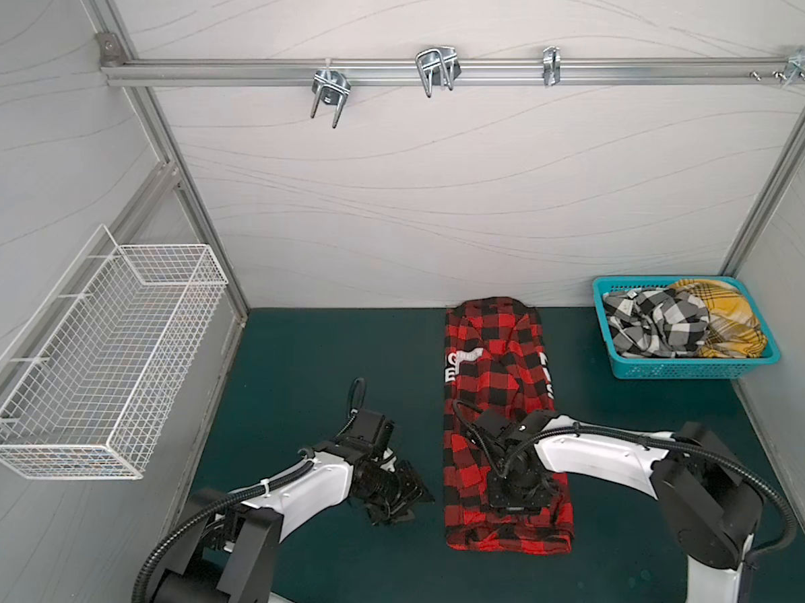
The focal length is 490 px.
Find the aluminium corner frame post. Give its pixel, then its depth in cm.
(143, 99), 85.7 cm
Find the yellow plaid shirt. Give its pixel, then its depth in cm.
(734, 329), 105.2 cm
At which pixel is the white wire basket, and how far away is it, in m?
(100, 384), 0.700 m
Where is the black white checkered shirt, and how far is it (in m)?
(651, 321), 1.115 m
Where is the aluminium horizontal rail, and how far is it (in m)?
(108, 75), 0.800 m
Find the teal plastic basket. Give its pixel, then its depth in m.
(603, 285), 1.171 m
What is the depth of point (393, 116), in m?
0.891
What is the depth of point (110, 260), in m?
0.757
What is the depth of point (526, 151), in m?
0.958
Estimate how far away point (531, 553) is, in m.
0.853
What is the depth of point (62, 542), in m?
0.697
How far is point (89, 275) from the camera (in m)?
0.728
